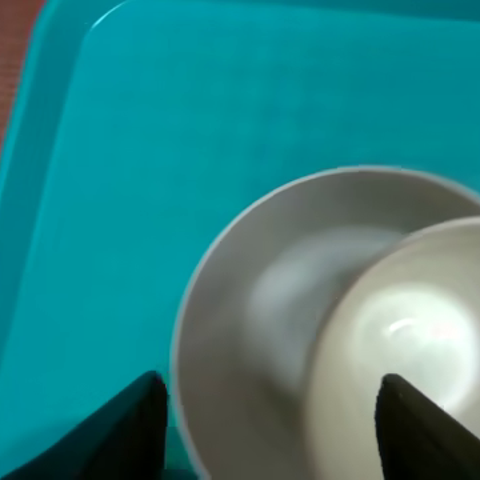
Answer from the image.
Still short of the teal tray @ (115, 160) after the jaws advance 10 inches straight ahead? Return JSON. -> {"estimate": false}
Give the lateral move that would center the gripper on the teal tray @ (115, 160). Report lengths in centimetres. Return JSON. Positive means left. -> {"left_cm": 7}
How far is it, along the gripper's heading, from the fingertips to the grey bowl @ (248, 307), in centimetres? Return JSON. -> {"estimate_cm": 7}
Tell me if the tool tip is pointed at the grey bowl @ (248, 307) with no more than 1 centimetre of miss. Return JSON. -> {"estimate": false}
